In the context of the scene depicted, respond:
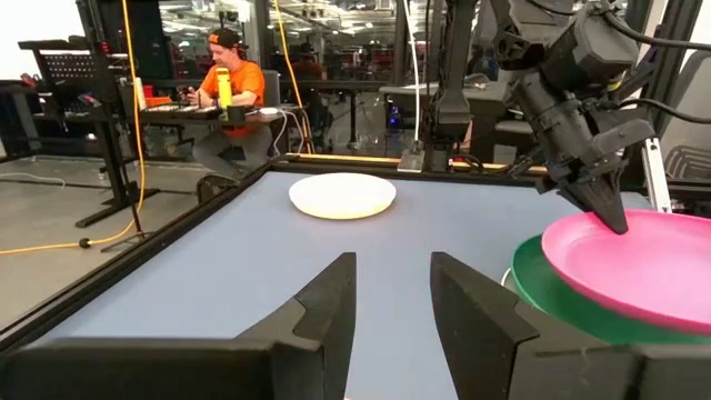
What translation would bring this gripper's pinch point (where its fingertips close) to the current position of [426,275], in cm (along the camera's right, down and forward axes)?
(7.0, 6.5, 31.7)

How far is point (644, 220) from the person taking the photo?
1.250 ft

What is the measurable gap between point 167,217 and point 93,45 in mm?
1143

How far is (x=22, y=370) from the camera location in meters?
0.036

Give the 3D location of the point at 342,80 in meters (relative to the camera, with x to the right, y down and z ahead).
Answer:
(-0.152, -1.178, 3.438)

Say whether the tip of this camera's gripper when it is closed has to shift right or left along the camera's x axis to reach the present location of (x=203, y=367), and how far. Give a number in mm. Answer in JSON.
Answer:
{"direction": "left", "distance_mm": 25}

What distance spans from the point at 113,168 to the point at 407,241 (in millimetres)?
2735

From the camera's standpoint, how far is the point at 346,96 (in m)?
3.402

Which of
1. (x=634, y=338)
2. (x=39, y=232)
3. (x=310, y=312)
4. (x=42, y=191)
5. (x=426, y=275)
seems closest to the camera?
(x=310, y=312)

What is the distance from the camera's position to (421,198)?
0.657 m

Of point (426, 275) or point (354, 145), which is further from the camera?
point (354, 145)

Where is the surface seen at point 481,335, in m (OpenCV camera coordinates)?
(0.024, 0.026, 0.071)

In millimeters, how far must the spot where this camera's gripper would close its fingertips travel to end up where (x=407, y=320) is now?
265

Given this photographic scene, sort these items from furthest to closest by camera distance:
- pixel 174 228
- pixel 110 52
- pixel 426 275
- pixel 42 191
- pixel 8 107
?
pixel 8 107, pixel 42 191, pixel 110 52, pixel 174 228, pixel 426 275

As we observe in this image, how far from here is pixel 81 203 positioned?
2.777 meters

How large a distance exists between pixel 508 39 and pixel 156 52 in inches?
147.36

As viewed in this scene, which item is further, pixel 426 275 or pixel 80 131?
pixel 80 131

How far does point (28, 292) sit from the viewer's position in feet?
5.710

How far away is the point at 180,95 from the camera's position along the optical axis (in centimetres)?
234.8

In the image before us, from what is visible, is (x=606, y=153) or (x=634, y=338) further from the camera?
(x=606, y=153)

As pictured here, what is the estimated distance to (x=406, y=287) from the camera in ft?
1.328

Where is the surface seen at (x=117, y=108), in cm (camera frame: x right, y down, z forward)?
(-135.5, -53.5, 199.8)

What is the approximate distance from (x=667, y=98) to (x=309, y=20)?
339.3 cm

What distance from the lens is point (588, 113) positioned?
15.77 inches

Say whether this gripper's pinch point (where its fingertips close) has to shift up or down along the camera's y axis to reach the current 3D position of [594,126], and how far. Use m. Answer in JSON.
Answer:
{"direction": "up", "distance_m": 0.106}

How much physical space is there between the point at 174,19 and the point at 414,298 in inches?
153.27

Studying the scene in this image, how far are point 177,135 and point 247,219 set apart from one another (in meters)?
3.392
